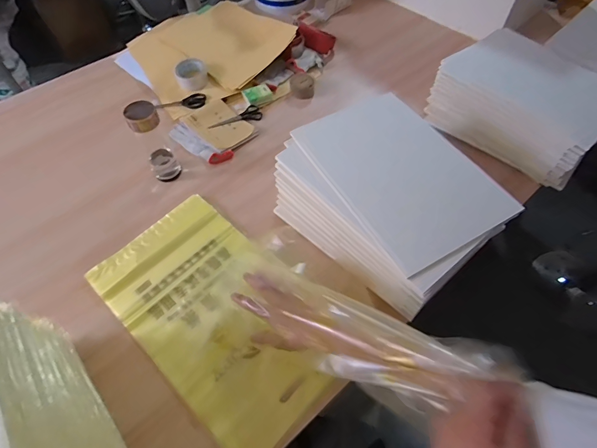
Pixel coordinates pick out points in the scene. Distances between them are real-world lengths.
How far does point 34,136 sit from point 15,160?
3.53 inches

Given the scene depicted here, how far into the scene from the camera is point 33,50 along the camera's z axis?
7.112ft

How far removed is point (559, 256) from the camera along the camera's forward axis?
1676 millimetres

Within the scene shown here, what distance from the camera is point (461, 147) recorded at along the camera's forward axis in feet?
3.148

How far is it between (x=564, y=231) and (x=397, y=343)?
1639 mm

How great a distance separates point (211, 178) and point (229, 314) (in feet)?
1.316

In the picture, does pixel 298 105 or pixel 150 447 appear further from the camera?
pixel 298 105

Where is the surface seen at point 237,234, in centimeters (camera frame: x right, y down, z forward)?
(-13.6, 2.4, 76.9)

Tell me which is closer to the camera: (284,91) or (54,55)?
(284,91)

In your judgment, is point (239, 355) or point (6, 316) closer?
point (6, 316)

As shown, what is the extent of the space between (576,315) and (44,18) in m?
3.390

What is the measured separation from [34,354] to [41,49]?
2515 millimetres

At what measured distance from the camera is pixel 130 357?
64.1 cm

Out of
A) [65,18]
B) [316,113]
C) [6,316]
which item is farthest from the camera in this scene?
[65,18]

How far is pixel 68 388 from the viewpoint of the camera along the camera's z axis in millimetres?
506

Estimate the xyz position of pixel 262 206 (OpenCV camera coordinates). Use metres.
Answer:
(-0.097, -0.047, 0.924)

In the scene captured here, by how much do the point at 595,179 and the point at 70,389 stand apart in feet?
4.824

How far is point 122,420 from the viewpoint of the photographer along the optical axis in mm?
567

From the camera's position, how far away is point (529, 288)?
5.670ft

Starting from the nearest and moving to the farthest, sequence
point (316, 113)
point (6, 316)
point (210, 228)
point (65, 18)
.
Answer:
point (6, 316), point (210, 228), point (316, 113), point (65, 18)

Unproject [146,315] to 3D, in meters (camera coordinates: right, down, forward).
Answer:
(-0.295, 0.177, 0.675)

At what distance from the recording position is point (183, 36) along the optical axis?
1093 mm

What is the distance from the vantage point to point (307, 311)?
0.521 m
